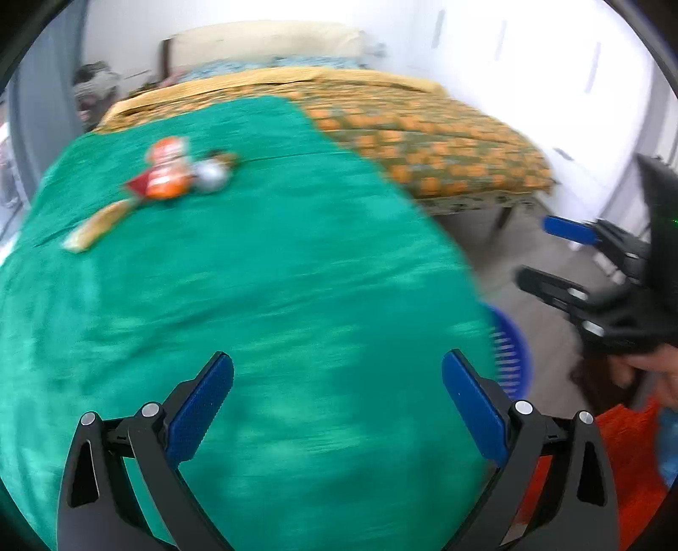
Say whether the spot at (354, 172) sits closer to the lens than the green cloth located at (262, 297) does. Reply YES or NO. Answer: NO
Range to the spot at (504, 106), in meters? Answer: 1.267 m
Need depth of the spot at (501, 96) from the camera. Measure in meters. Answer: 1.244 m
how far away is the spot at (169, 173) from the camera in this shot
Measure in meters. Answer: 0.227 m
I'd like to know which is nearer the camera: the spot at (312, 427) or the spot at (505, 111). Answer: the spot at (312, 427)
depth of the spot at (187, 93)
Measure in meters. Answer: 0.686 m
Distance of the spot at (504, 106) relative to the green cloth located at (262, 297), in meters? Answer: 2.134 m
